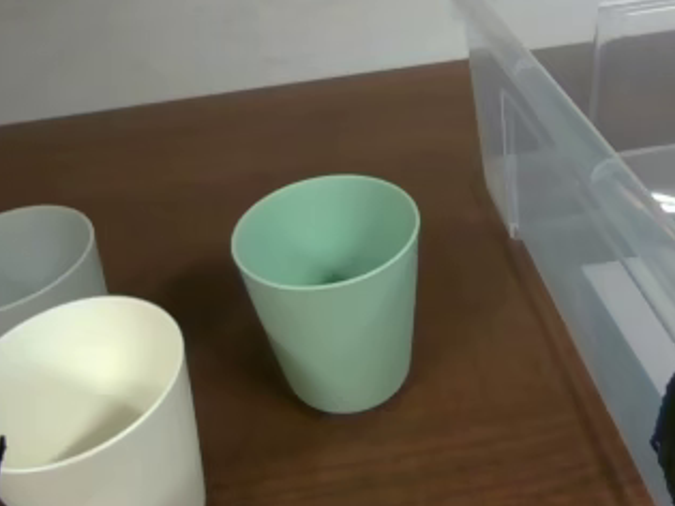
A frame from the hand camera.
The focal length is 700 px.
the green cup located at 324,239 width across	0.06 m
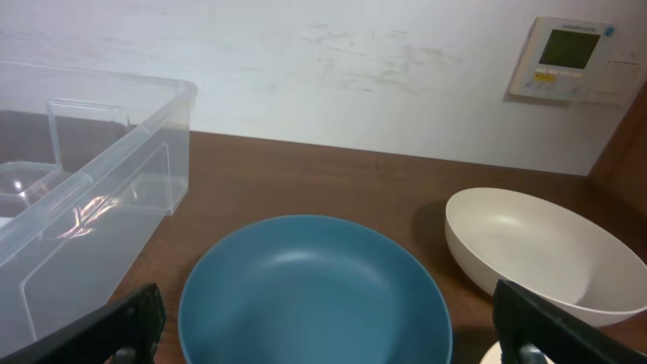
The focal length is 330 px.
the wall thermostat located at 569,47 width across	0.14 m
